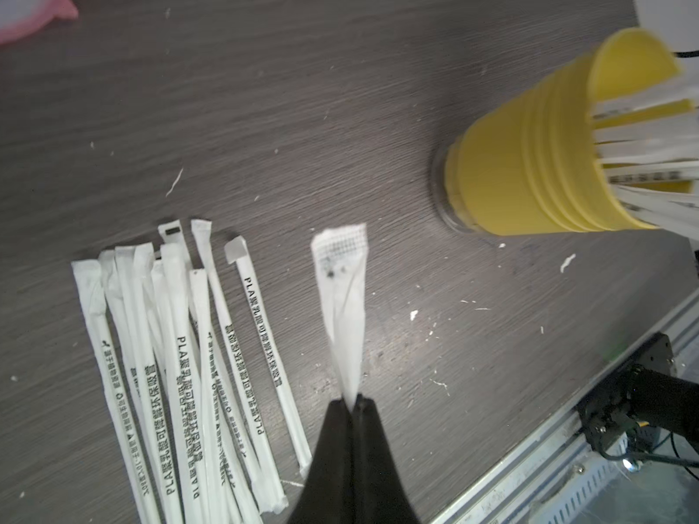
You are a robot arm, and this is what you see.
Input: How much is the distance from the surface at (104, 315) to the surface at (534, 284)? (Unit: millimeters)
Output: It comes to 427 millimeters.
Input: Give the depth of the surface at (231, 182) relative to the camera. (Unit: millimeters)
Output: Approximately 237 millimeters.
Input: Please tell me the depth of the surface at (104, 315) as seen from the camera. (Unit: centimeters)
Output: 20.5 centimeters from the camera.
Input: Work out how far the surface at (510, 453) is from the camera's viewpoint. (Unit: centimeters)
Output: It's about 34.8 centimeters away.
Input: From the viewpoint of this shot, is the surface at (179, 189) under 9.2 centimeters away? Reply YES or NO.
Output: NO
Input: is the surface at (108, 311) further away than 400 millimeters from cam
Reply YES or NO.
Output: NO
